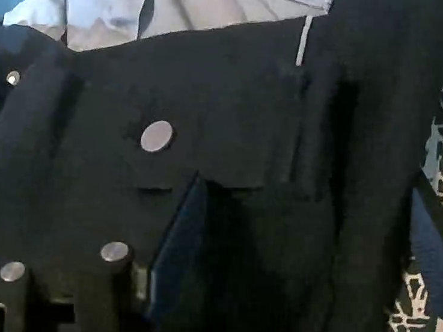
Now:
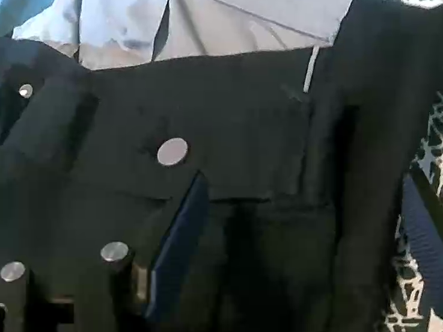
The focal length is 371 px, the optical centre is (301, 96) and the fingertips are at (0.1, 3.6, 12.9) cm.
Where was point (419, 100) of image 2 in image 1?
[424, 75]
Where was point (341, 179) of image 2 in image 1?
[339, 164]
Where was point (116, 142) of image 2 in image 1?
[102, 127]
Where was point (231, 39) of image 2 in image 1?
[219, 12]
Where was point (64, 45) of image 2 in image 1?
[51, 28]
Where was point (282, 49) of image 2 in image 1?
[273, 20]
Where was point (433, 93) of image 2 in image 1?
[438, 66]
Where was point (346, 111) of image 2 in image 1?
[343, 87]
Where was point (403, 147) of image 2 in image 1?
[405, 127]
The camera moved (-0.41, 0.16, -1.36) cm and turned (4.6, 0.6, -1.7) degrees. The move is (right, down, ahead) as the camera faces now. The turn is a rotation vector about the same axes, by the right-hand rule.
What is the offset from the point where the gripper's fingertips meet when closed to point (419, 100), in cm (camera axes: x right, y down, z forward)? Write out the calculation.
Match in image 1: (424, 75)
Lens distortion: small
Corrected for the turn = (424, 75) rotated by (-4.6, -0.6, 1.7) degrees = (420, 108)
Parallax in y = 108 − 100 = 8 px, too small to triangulate
Estimated depth ≈ 12.3 cm
Right of the camera ≈ 4.1 cm
Down from the camera ≈ 0.1 cm
Offset = (right, down, depth) − fingertips = (4.1, 0.1, 12.3) − (0.1, 3.6, 12.9) = (4.0, -3.5, -0.6) cm
Between the fingers? no
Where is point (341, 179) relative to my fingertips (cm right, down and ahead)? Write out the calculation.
Match in image 1: (339, 164)
Lens distortion: small
Corrected for the turn = (339, 164) rotated by (-4.6, -0.6, 1.7) degrees = (333, 196)
Parallax in y = 196 − 179 = 17 px
Pixels from centre = 196 − 96 = 100 px
Depth = (focal length × move down − pixels from centre × move ahead) ÷ parallax = (371 × 0.16 − 100 × (-1.36)) ÷ 17 = (59.36 − (-136)) ÷ 17 = 195.36 ÷ 17 = 11.5 cm
Right of the camera = (x − centre x) × depth ÷ focal length = (341 − 301) × 11.5 ÷ 371 = 1.2 cm
Down from the camera = (y − centre y) × depth ÷ focal length = (179 − 96) × 11.5 ÷ 371 = 2.6 cm
Offset = (right, down, depth) − fingertips = (1.2, 2.6, 11.5) − (0.1, 3.6, 12.9) = (1.1, -1.0, -1.4) cm
Between the fingers? maybe
